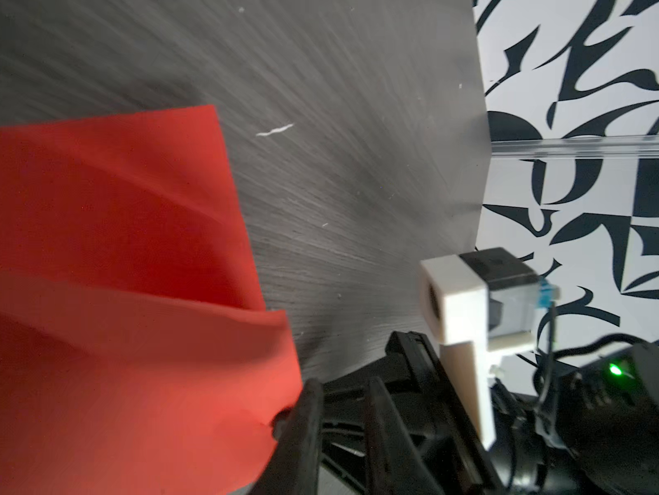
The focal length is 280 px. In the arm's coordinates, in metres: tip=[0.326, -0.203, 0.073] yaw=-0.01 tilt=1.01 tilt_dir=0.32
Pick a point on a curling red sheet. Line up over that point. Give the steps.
Curling red sheet: pixel (118, 377)
Spot straight below the gripper: (239, 347)
Offset right in the image ≈ -0.041 m
Offset up in the image ≈ 0.010 m (measured in the arm's xy plane; from this camera angle, the point appears below the landing spot)
Image right, in the arm's axes = (cos(yaw), sin(yaw)) = (cos(-0.01), sin(-0.01)) = (1.000, -0.010)
Image up, in the arm's axes = (-sin(yaw), cos(yaw)) = (0.010, 1.000)
Move = offset right × image right + offset up × image up = -0.041 × (1.000, -0.010) + 0.010 × (0.010, 1.000) = (-0.041, 0.010) m
Goal = tip + move = (0.326, -0.203) + (-0.041, 0.010) = (0.285, -0.193) m
Distance to move = √((-0.041)² + 0.010²) = 0.042 m
Lined up to begin with (within 0.02 m)? 0.042 ≥ 0.02, so no
